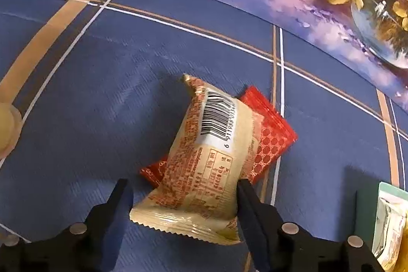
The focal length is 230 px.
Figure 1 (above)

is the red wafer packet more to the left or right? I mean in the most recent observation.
right

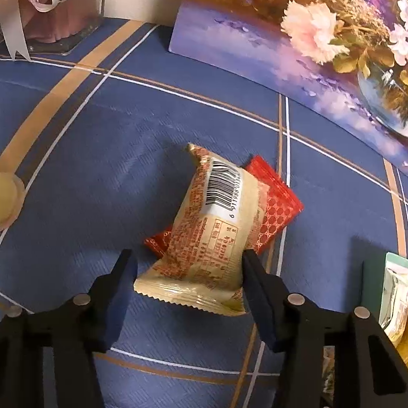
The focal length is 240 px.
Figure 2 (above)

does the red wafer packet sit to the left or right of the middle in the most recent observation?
right

